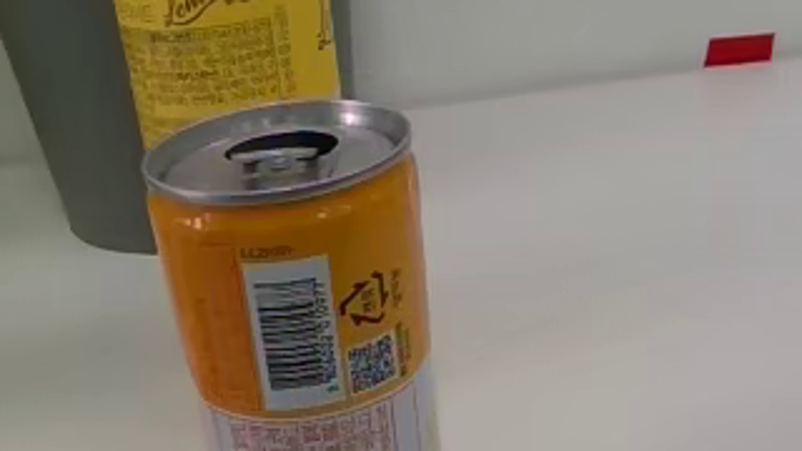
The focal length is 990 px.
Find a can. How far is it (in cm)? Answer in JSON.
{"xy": [294, 271], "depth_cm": 17.1}
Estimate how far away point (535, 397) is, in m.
0.333
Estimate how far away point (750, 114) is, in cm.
55.8
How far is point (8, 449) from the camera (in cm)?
34.0
